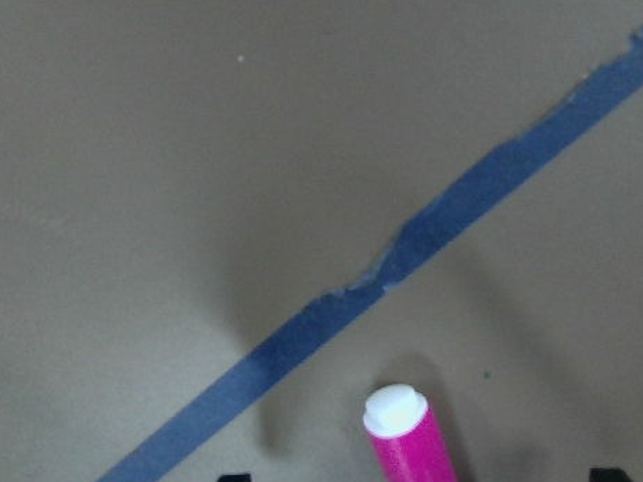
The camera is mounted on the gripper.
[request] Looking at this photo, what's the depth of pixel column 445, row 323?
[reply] 0.146 m.
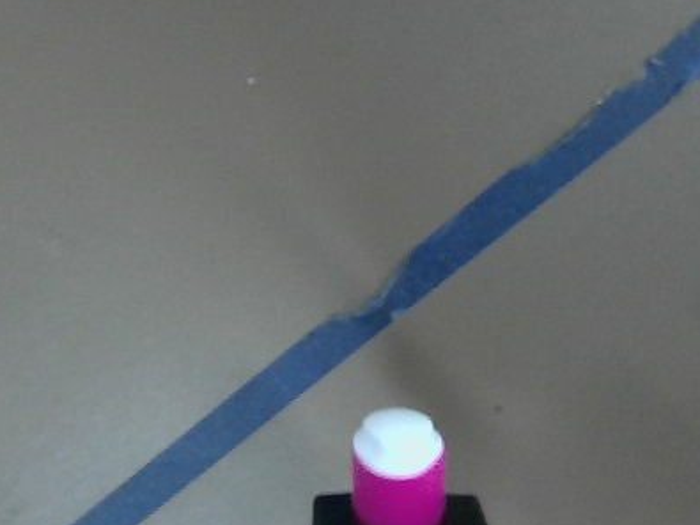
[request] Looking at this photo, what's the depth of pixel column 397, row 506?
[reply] 0.140 m.
